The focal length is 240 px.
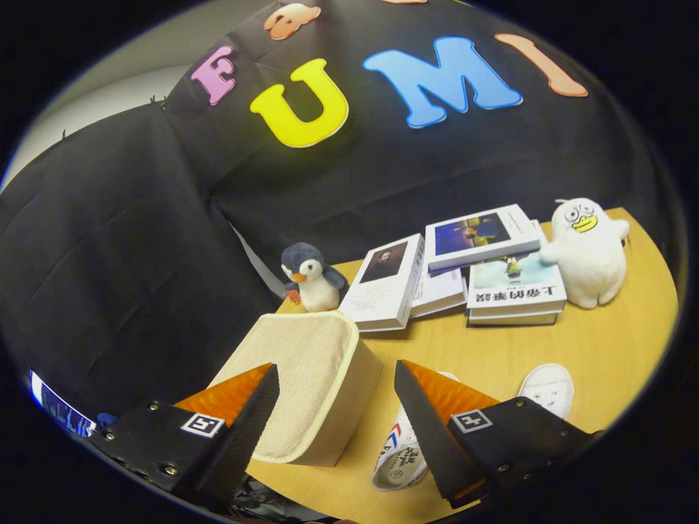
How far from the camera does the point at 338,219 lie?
77.6 centimetres

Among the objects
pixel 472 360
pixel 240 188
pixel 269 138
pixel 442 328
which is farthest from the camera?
pixel 240 188

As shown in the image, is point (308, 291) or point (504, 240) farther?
point (308, 291)

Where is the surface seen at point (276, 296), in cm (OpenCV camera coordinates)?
(-38.1, 20.6, 119.4)

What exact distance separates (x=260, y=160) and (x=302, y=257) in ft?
1.551

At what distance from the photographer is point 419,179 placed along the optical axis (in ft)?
1.962

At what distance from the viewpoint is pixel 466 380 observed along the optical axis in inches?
11.17

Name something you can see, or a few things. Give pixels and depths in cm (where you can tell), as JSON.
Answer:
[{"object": "books", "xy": [483, 266], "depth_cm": 38.0}, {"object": "smooth wooden table", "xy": [598, 343]}]

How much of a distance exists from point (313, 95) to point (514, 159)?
57.1 cm

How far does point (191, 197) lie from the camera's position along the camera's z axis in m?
0.864

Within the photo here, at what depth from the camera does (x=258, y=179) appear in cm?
76.1

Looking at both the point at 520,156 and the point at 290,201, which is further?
the point at 290,201

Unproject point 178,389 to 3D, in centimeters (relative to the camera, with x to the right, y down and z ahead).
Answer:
(-70.8, 60.5, 66.4)

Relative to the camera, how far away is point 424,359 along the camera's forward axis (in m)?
0.359

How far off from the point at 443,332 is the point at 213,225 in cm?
104.7

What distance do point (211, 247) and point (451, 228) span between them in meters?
0.969

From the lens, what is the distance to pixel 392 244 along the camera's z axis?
604 mm

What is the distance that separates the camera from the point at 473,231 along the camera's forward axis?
0.447 metres
